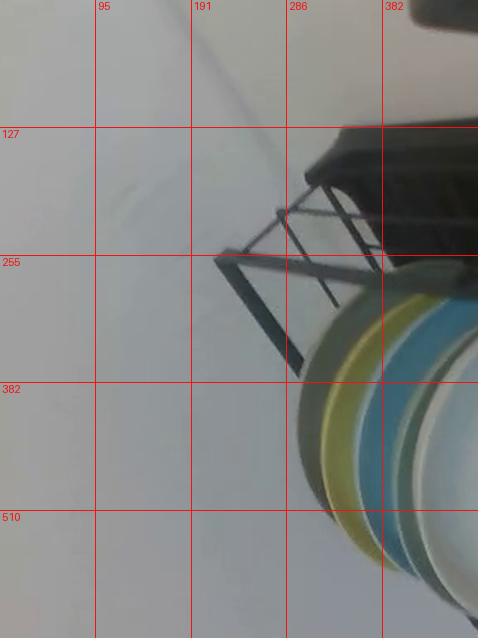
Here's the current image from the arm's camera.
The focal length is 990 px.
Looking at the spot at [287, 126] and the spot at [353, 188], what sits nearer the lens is the spot at [353, 188].
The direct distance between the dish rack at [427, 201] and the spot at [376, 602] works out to 30.7 centimeters.
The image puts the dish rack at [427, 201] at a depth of 56.7 centimeters.
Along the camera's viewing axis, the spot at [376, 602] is 71.0 centimeters out.
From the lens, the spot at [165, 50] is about 68.4 centimeters away.
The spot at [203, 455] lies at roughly 66.7 centimeters from the camera.
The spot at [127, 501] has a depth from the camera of 64.4 centimeters.
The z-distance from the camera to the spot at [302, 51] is 65.8 centimeters.
